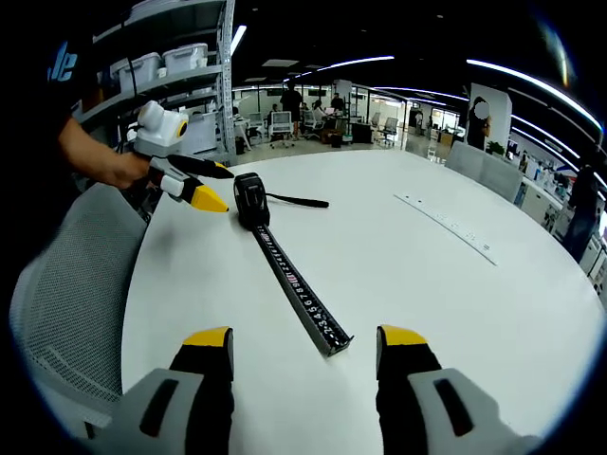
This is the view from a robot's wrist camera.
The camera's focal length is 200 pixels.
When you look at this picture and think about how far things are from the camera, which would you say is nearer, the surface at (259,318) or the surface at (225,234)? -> the surface at (259,318)
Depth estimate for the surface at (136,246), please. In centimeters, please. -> 30.8 cm
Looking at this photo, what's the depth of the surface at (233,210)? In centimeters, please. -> 39.1 cm
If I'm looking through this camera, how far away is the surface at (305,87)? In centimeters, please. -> 504.7 cm
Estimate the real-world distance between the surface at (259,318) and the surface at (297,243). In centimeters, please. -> 13.6 cm
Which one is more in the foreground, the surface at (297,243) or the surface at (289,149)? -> the surface at (297,243)
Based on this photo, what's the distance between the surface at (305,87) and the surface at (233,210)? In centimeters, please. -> 653.4 cm
